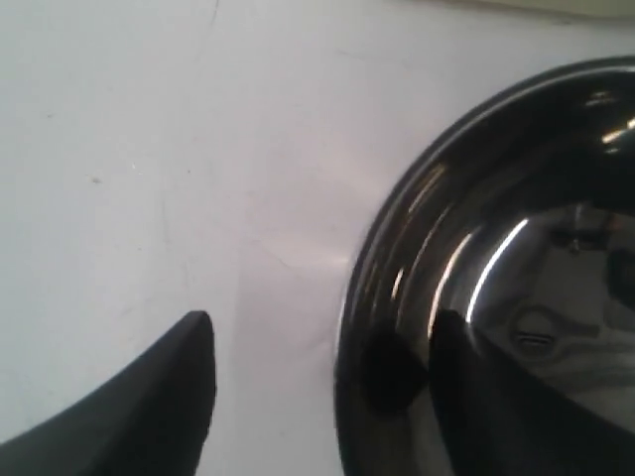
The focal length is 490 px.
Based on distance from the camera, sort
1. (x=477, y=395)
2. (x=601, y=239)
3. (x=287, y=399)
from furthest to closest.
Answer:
1. (x=287, y=399)
2. (x=601, y=239)
3. (x=477, y=395)

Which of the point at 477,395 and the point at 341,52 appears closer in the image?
the point at 477,395

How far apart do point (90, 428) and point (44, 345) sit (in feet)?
0.31

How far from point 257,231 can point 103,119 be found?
0.201ft

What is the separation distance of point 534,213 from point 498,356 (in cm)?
4.5

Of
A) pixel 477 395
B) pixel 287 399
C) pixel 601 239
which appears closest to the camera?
pixel 477 395

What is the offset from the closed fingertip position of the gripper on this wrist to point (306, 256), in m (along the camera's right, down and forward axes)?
(-0.005, -0.019, 0.037)

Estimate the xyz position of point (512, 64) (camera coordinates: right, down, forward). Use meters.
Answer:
(0.066, -0.051, 0.166)

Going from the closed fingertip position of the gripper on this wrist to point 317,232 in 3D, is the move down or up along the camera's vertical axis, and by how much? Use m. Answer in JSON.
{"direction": "up", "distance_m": 0.026}

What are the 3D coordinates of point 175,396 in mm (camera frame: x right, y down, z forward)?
(-26, 33, 91)

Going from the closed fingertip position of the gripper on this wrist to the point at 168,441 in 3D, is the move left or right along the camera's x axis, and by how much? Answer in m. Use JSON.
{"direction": "left", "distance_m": 0.028}

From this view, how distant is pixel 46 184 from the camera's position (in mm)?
155

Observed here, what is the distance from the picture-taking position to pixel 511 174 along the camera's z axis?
121 millimetres

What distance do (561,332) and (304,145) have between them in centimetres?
9.2

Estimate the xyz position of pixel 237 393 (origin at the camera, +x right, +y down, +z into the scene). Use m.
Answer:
(-0.024, 0.055, 0.152)

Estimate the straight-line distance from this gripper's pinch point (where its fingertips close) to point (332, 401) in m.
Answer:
0.04

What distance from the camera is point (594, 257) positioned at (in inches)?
4.77

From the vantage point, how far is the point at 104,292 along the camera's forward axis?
0.15 metres

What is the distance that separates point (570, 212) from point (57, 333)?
14.9cm

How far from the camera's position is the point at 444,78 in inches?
6.49

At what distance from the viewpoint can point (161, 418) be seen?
84 millimetres

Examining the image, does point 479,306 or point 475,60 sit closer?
point 479,306

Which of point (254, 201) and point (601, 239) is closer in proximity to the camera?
point (601, 239)

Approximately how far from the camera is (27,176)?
15.5cm

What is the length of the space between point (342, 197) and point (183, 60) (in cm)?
6.9

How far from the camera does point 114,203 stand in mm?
156

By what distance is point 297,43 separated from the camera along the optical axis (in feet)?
0.54
